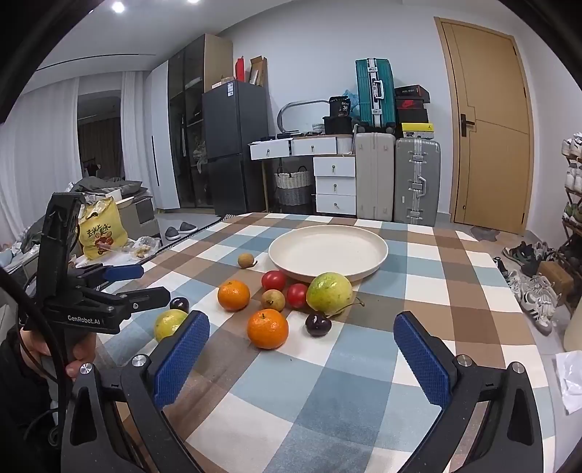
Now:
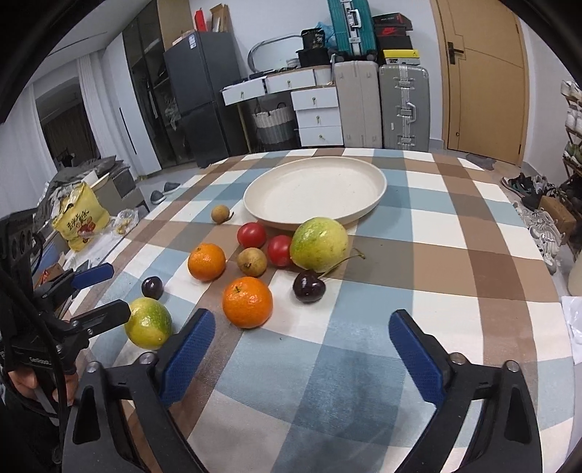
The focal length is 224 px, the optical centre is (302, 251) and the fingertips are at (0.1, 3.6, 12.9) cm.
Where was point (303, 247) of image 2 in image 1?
[317, 293]
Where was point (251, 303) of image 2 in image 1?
[273, 328]
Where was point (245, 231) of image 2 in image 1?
[269, 277]
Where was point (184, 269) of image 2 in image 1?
[211, 298]
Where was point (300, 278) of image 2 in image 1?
[312, 316]
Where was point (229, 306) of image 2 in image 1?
[254, 328]
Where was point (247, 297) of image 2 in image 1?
[270, 323]
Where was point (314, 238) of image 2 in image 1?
[327, 287]
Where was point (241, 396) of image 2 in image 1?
[251, 399]
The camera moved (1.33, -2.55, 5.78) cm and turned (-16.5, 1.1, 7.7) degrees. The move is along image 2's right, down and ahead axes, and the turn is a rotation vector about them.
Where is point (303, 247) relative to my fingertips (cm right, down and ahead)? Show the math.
Same point in image 1: (317, 293)
Lens distortion: small
Corrected for the turn = (317, 293) rotated by (16.5, -1.1, -7.7) degrees = (314, 226)
Disparity in y = 226 - 247 = -21 px
Pixels from centre = 226 - 251 = -25 px
Depth = (focal length * move down - pixels from centre * move ahead) / disparity = (224 * (-2.55) - (-25) * 5.78) / (-21) = (-571.2 - (-144.5)) / (-21) = -426.7 / (-21) = 20.3 cm
Right of the camera = (x - centre x) * depth / focal length = (303 - 302) * 20.3 / 224 = 0.1 cm
Down from the camera = (y - centre y) * depth / focal length = (247 - 251) * 20.3 / 224 = -0.4 cm
Offset = (right, down, depth) - fingertips = (0.1, -0.4, 20.3) - (0.1, 3.6, 12.9) = (0.0, -4.0, 7.4) cm
Between the fingers? no
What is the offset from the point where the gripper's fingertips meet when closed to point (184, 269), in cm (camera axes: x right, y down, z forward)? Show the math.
Same point in image 1: (211, 298)
Lens distortion: too large to triangulate
Estimated depth ~ 27.0 cm
Right of the camera ~ -15.7 cm
Down from the camera ~ 2.4 cm
Offset = (right, down, depth) - fingertips = (-15.7, 2.4, 27.0) - (0.1, 3.6, 12.9) = (-15.8, -1.2, 14.1) cm
Between the fingers? no
